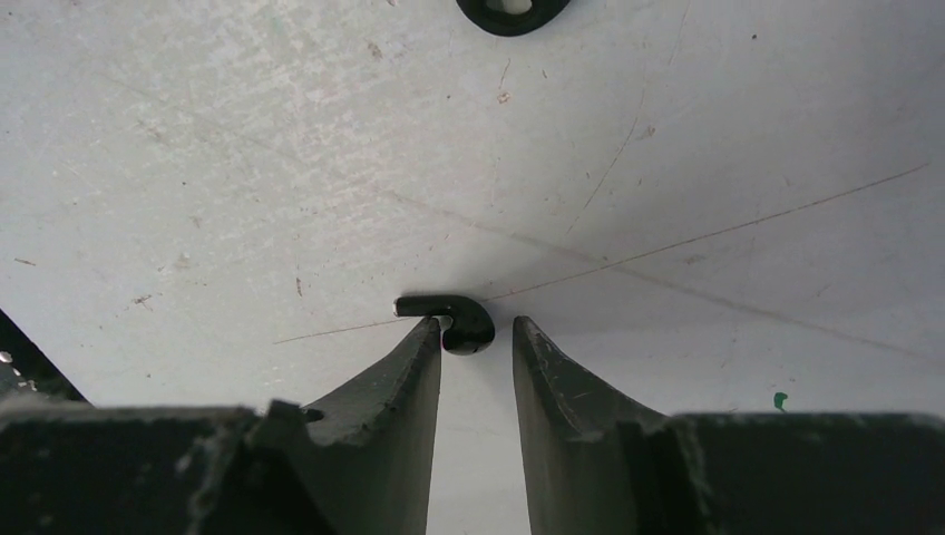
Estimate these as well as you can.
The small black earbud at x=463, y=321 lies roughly 0.4 cm from the fingertips.
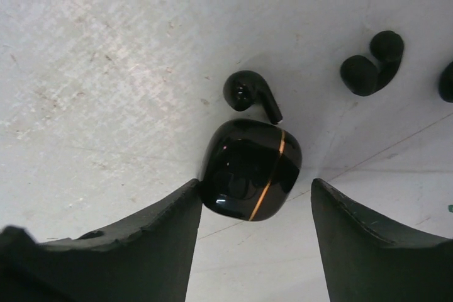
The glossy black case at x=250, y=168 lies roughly 3.2 cm from the fingertips.
